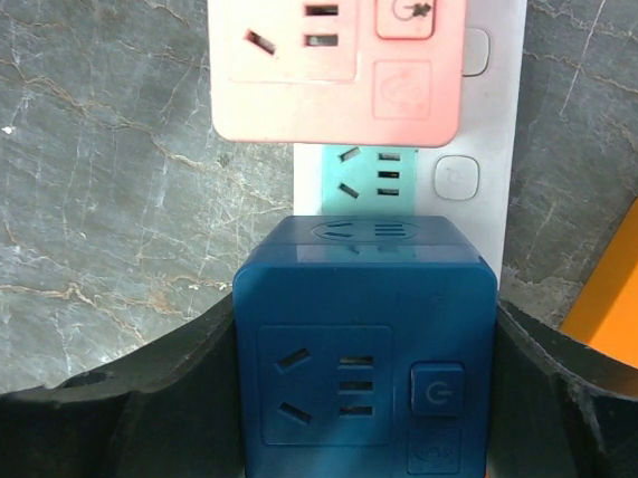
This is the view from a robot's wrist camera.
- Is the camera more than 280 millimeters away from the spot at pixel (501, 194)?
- No.
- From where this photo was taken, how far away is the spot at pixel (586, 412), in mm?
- 64 millimeters from the camera.
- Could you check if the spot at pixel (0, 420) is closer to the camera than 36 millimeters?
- No.
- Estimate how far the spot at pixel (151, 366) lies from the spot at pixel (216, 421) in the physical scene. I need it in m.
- About 0.023 meters, straight-line.
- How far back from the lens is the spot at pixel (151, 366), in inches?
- It's 3.4 inches away.
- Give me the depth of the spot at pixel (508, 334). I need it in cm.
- Depth: 9.9 centimeters.
